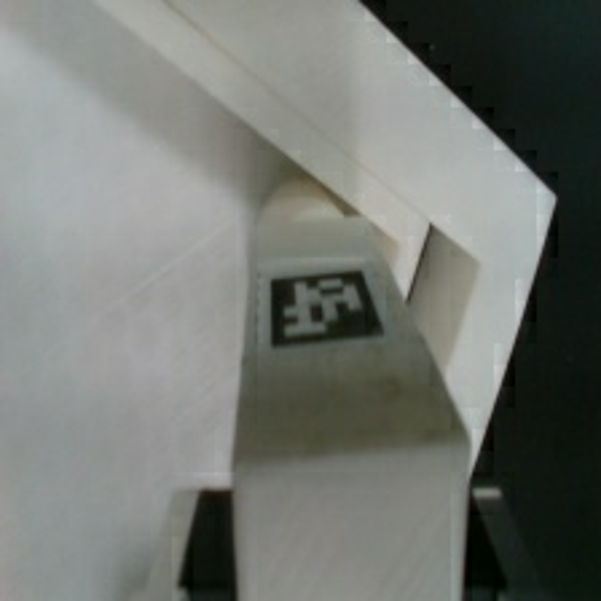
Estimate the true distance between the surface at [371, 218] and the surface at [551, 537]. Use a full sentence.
The segment joining the surface at [371, 218] and the surface at [551, 537] has a length of 14.8 centimetres.
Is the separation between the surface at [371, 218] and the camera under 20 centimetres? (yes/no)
Yes.
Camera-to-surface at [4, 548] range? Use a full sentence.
The depth of the surface at [4, 548] is 14.3 centimetres.
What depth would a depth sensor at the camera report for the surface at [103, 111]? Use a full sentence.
As far as I can tell, the surface at [103, 111] is 12.4 centimetres from the camera.
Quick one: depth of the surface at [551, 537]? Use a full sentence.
The scene depth at the surface at [551, 537] is 20.1 centimetres.
